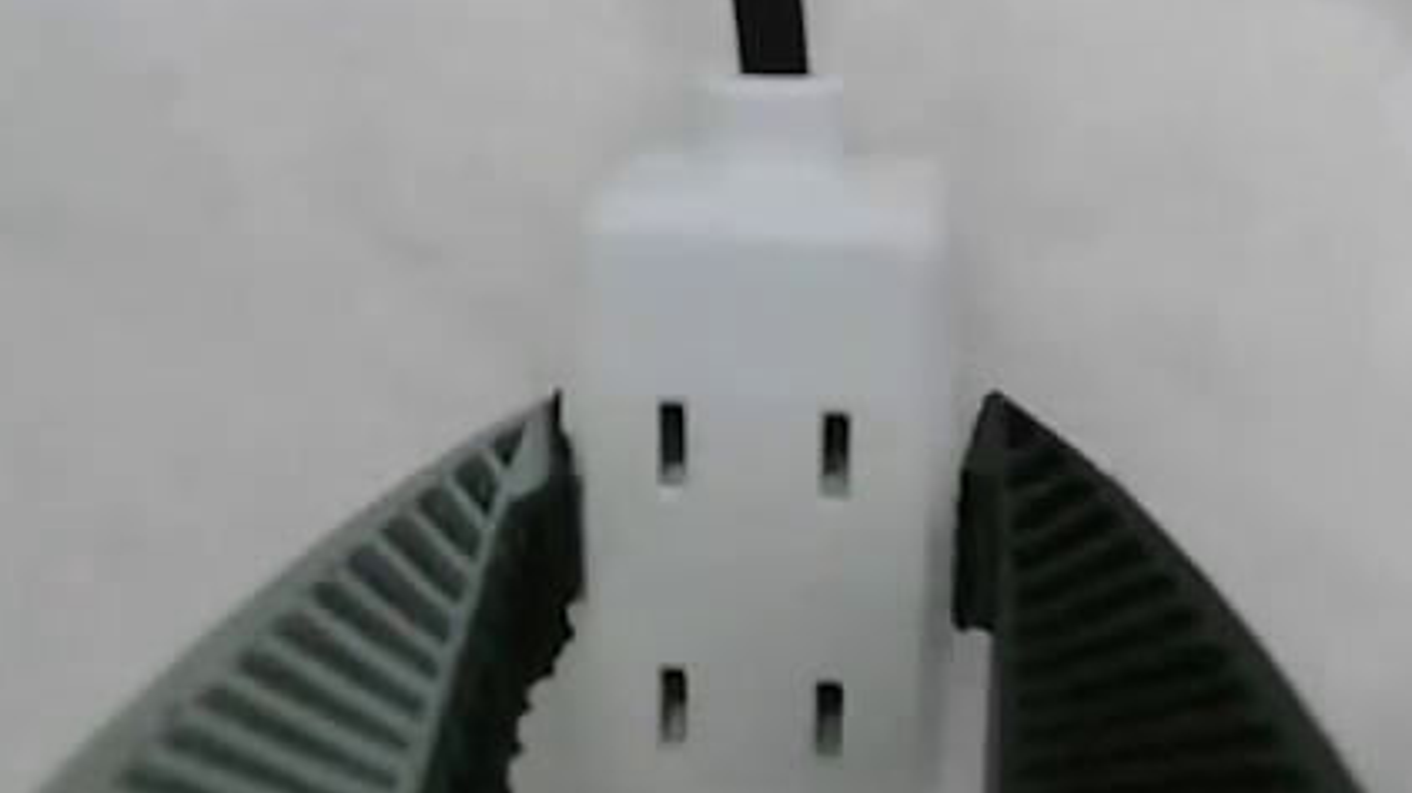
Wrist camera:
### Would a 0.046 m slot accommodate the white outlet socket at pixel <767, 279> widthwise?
Yep.

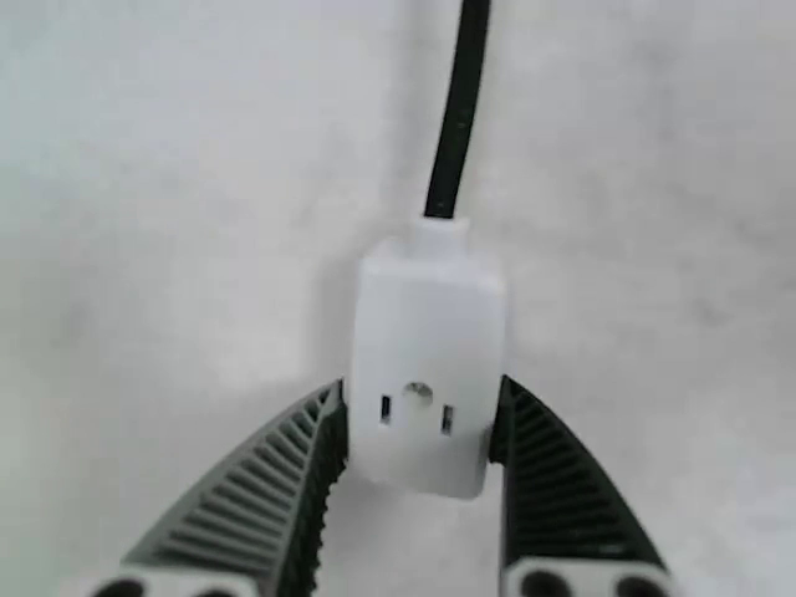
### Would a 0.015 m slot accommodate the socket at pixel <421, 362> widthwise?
Nope.

